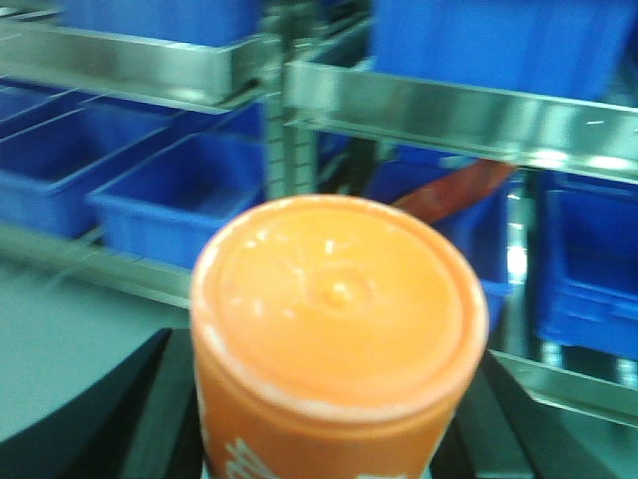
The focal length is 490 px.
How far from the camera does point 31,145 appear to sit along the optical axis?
1515 millimetres

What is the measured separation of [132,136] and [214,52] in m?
0.915

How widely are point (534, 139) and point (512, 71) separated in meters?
0.102

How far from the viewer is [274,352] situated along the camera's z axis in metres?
0.077

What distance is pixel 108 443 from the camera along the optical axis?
0.251ft

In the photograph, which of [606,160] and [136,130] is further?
[136,130]

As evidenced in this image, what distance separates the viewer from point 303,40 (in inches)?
35.05

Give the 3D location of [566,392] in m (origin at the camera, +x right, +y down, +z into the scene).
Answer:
(0.538, 0.364, 1.029)

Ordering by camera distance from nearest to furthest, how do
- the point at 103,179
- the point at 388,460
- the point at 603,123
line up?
1. the point at 388,460
2. the point at 603,123
3. the point at 103,179

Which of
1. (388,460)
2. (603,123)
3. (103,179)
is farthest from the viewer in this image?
(103,179)

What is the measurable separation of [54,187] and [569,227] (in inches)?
53.29

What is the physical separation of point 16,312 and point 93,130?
624mm

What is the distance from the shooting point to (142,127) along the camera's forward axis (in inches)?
62.12

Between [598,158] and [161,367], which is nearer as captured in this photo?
[161,367]

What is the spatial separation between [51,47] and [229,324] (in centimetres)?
101.5

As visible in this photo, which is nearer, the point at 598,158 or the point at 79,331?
the point at 598,158

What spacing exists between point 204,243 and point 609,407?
0.932m

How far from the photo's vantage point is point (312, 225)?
0.315ft

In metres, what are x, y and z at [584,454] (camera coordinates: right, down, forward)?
(0.043, 0.036, 0.076)

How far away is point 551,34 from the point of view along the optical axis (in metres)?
0.652

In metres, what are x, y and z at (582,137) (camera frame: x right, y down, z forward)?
(0.381, -0.111, 0.686)

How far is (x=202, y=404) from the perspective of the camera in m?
0.087

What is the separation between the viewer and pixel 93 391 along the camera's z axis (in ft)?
0.280
